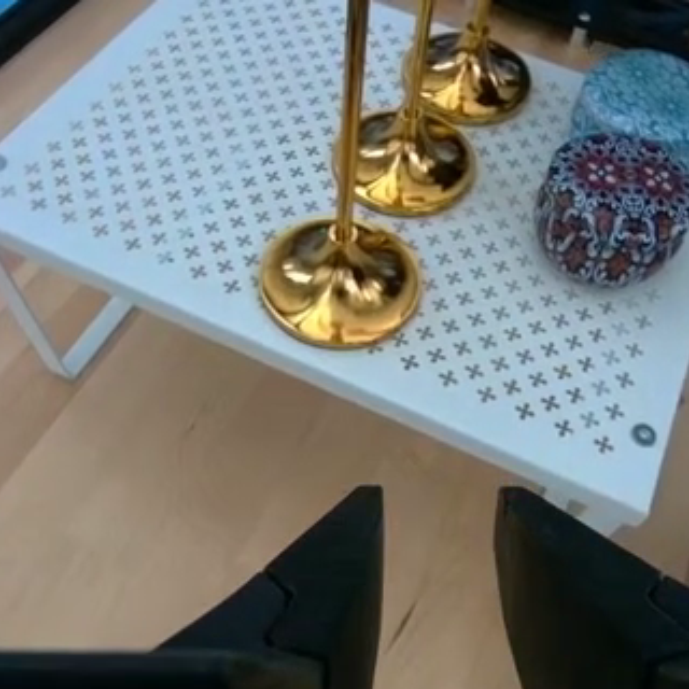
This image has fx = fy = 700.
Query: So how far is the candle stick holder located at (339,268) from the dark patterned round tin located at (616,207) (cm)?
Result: 11.1
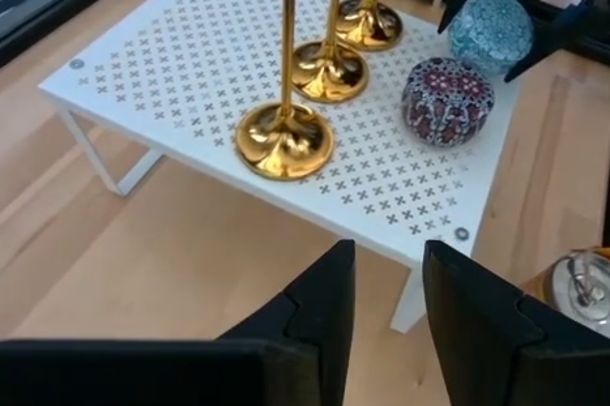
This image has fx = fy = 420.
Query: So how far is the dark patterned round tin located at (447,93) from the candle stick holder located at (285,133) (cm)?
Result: 11.2
